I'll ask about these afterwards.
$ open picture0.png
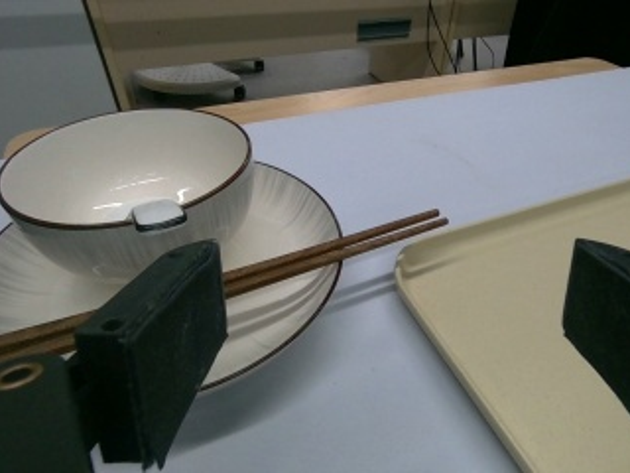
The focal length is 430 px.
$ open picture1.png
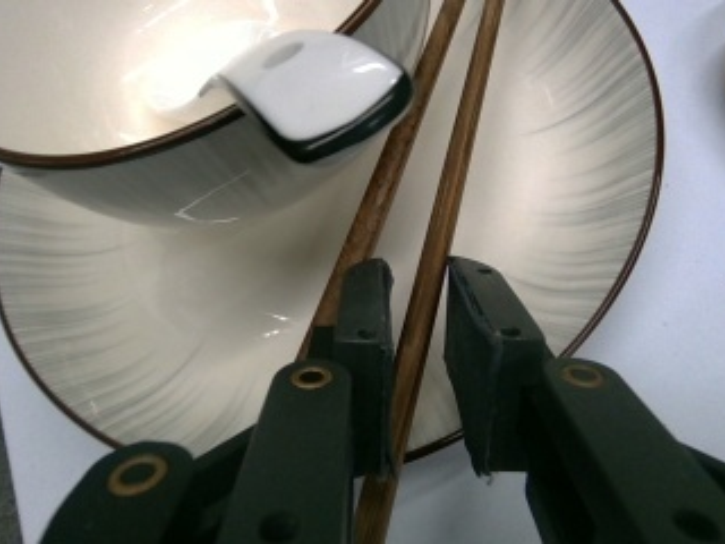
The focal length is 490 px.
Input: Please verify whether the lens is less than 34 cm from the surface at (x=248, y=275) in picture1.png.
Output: yep
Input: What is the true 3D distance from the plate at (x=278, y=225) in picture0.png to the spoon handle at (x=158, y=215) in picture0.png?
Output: ~12.5 cm
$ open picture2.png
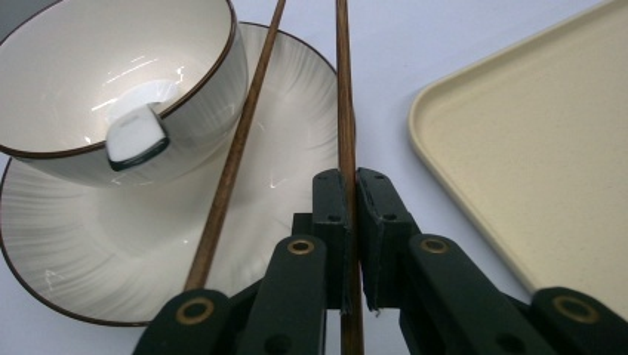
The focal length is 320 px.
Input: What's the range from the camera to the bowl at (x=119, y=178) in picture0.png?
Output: ~26.0 cm
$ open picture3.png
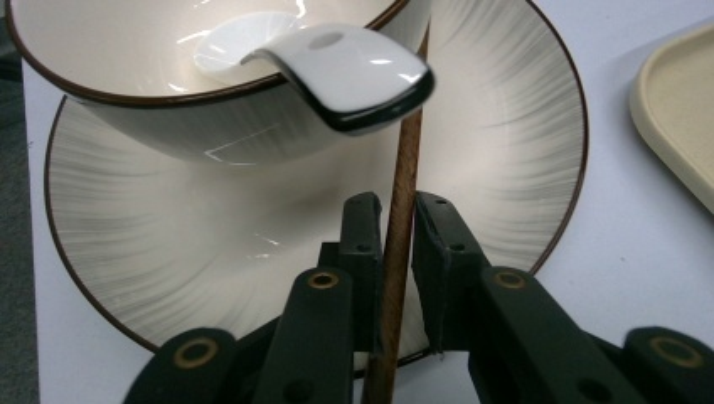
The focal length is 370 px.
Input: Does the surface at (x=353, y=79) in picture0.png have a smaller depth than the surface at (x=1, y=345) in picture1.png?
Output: nope
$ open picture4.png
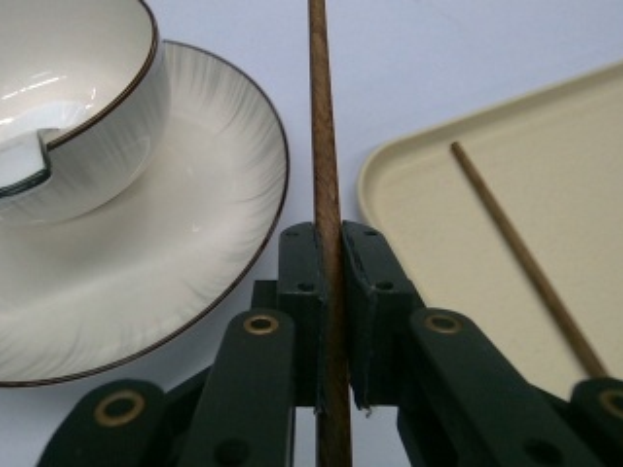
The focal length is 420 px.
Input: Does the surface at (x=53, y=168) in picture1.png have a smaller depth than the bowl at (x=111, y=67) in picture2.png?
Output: yep
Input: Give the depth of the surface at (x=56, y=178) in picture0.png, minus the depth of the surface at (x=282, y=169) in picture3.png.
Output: 9.3 cm
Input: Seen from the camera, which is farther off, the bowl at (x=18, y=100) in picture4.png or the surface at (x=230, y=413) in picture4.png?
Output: the bowl at (x=18, y=100) in picture4.png
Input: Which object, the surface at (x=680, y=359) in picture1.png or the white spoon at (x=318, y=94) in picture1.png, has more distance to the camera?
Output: the surface at (x=680, y=359) in picture1.png
